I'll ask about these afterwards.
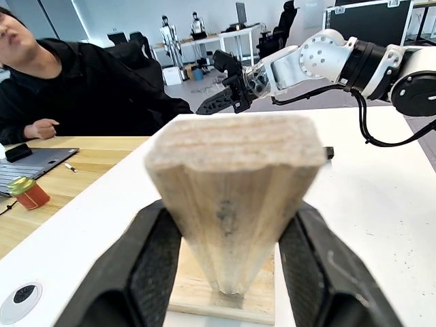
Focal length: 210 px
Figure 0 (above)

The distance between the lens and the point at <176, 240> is 80 millimeters.
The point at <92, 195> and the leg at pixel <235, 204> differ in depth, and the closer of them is the leg at pixel <235, 204>.
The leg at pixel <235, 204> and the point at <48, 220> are 490 millimeters apart.
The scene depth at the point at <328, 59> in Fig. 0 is 277 millimeters.
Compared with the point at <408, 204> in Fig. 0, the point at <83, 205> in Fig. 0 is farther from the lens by 129 millimeters.
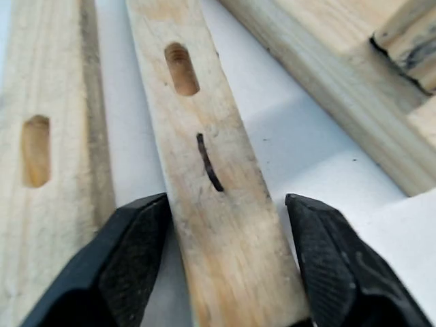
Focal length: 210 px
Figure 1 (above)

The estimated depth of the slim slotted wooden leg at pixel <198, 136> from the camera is 89 millimeters.
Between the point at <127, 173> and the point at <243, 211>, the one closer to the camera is the point at <243, 211>.
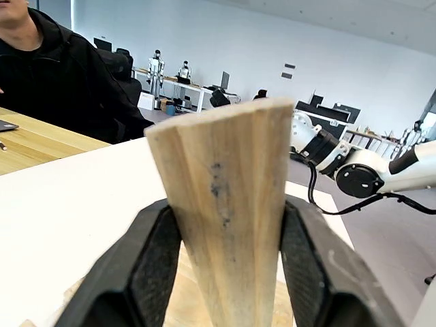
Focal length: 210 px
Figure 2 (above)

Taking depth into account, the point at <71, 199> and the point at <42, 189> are 61 millimeters apart.
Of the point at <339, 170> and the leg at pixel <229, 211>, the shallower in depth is the leg at pixel <229, 211>.
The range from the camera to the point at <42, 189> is 373 millimeters.
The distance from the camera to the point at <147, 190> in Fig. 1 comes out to 102 millimeters.
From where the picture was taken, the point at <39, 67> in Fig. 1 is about 106 millimeters away.
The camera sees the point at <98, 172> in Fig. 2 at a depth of 463 millimeters.
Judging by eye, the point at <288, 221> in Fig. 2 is 75 millimeters from the camera.
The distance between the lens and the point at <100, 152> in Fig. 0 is 635 millimeters.
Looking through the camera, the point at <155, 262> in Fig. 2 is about 64 millimeters away.
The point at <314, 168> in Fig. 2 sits 349 millimeters from the camera.
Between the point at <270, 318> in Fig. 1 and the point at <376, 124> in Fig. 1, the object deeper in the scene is the point at <376, 124> in Fig. 1.
